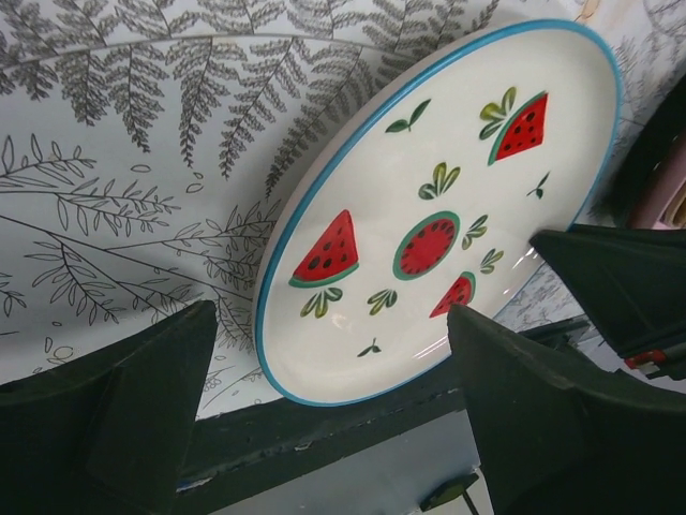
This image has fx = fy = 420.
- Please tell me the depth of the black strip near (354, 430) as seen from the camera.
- 33.9 cm
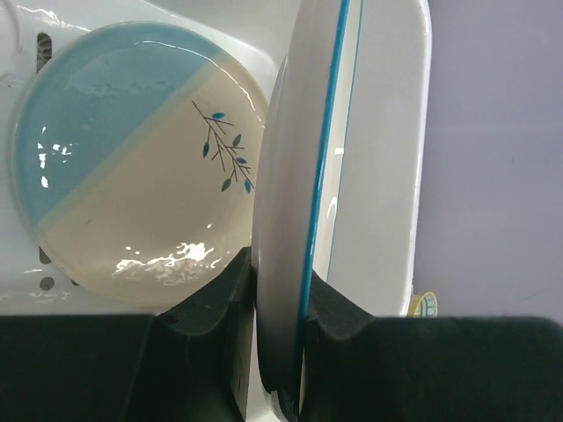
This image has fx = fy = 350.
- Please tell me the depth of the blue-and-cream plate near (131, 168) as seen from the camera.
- 24.2 cm
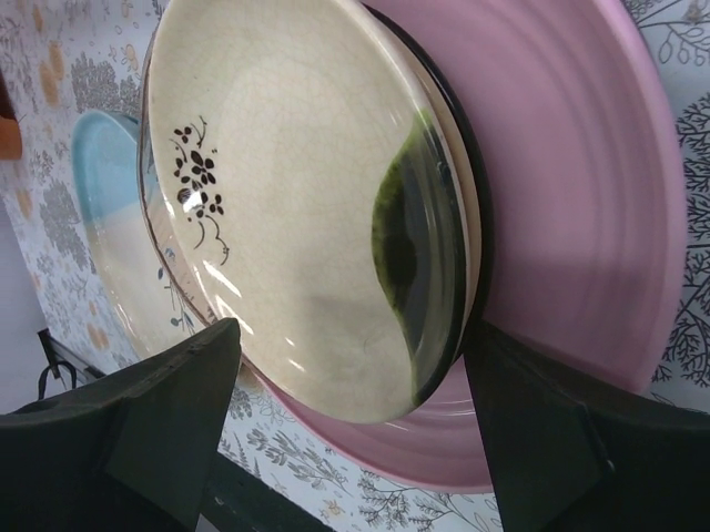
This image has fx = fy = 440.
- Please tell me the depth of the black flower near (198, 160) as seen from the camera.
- 18.2 cm
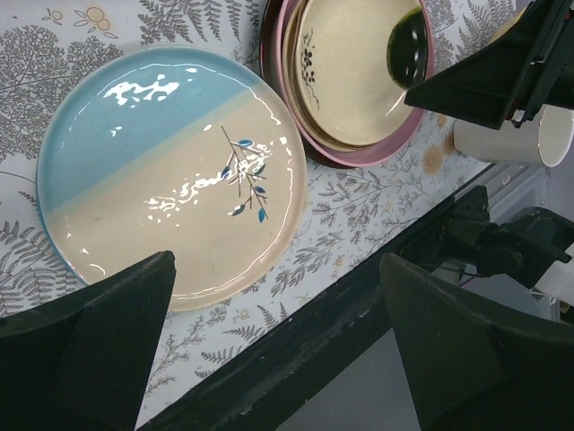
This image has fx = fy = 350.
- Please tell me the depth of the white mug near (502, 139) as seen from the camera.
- 41.5 cm
